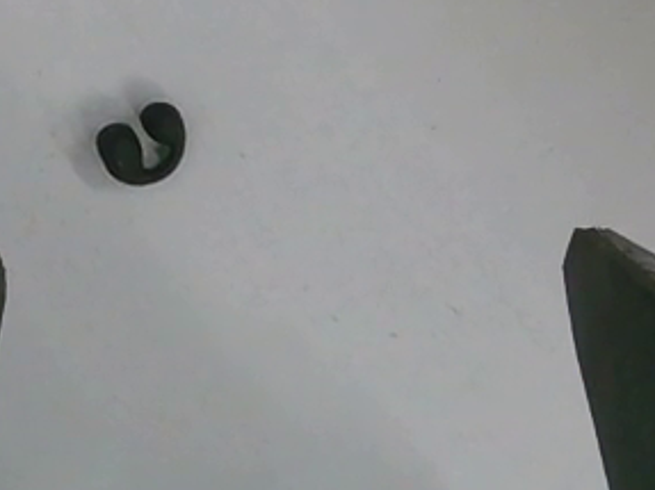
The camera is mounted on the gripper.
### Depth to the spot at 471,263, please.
0.303 meters

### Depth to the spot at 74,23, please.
0.295 meters

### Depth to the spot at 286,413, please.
0.312 meters

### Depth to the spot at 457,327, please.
0.307 meters

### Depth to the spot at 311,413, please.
0.312 meters

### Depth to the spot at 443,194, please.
0.300 meters

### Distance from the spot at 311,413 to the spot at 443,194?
0.079 meters

